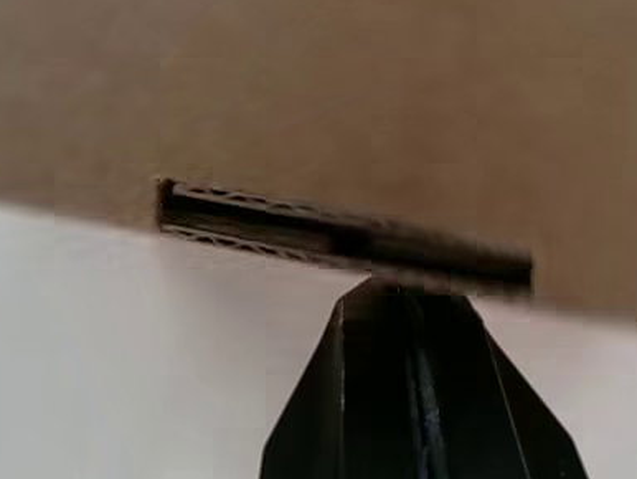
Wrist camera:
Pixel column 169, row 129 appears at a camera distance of 2.5 inches.
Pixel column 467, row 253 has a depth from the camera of 2.4 inches.
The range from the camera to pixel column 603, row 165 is 2.3 inches.
